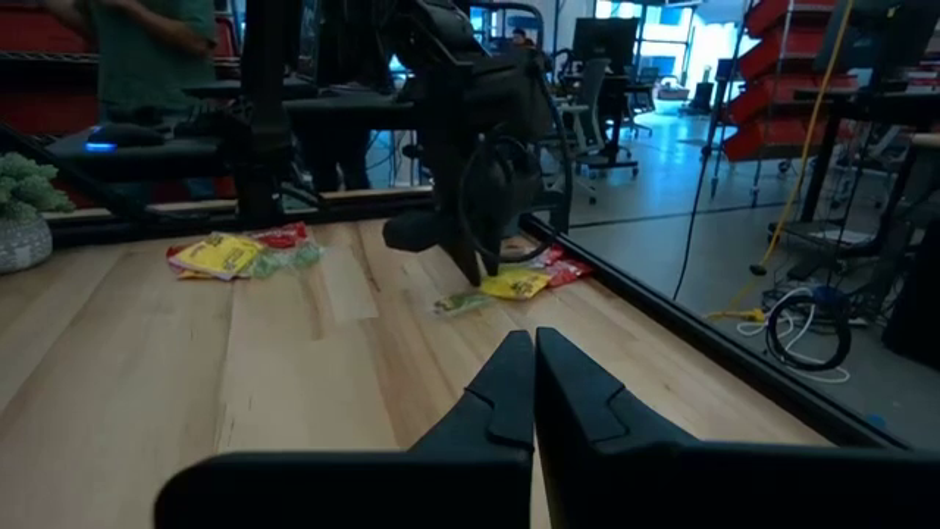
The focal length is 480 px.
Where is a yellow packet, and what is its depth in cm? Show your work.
Pixel: (517, 284)
Opposite edges: (482, 283), (547, 283)
Apparent size = 547 - 482 = 65 px
Actual size ≈ 7.1 cm
Depth = focal length × actual size / apparent size = 480 × 7.1 / 65 = 52.4 cm
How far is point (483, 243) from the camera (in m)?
0.512
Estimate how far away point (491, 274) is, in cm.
54.0
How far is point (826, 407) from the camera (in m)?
0.329
